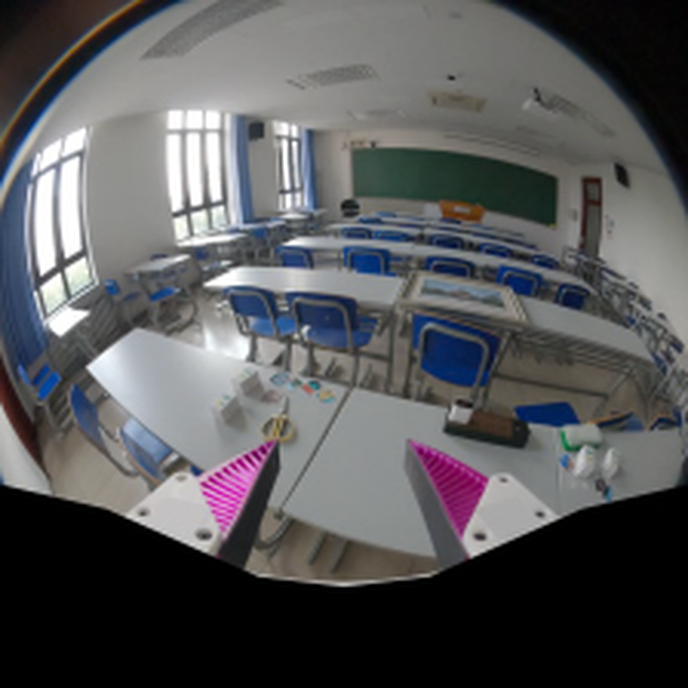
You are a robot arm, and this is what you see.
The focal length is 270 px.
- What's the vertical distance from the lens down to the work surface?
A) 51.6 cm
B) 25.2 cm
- A
